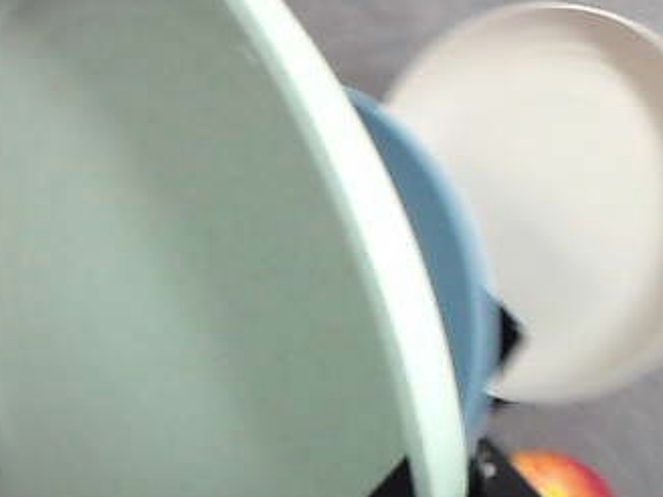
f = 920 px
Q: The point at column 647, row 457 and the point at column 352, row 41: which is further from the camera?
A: point at column 352, row 41
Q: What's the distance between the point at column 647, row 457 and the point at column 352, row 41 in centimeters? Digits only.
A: 35.2
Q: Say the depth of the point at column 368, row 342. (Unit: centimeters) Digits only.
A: 13.8
